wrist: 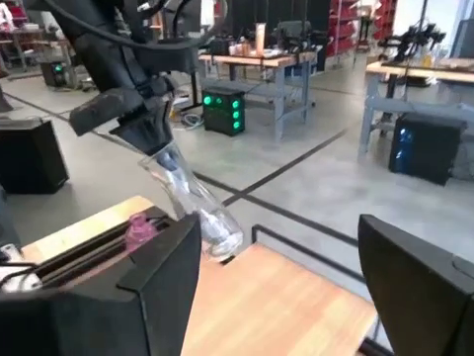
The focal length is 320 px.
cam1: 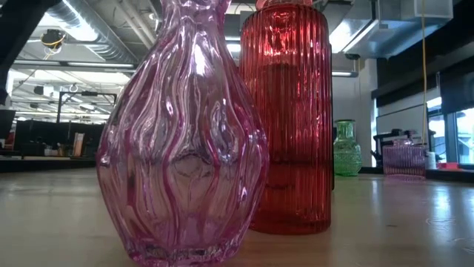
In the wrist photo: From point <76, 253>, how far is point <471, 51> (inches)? Estimated: 163.7 inches.
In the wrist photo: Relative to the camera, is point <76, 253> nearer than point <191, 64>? no
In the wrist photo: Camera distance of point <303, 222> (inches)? Maybe 86.9 inches.
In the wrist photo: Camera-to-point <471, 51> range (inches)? About 130.2 inches.
